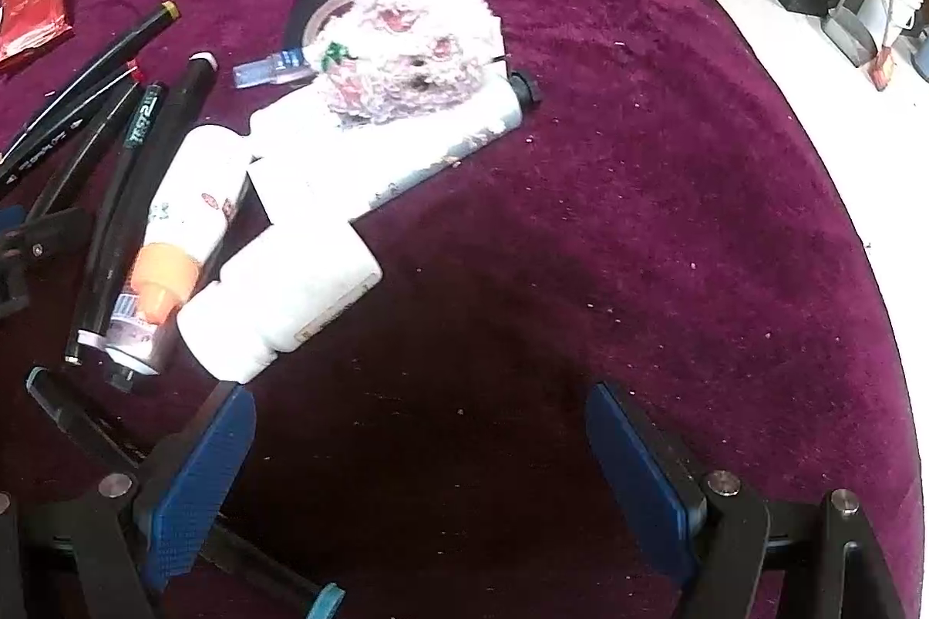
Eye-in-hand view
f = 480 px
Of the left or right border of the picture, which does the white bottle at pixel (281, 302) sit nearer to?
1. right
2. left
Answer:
2
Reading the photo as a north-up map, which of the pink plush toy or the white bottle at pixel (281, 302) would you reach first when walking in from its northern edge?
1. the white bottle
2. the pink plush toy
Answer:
2
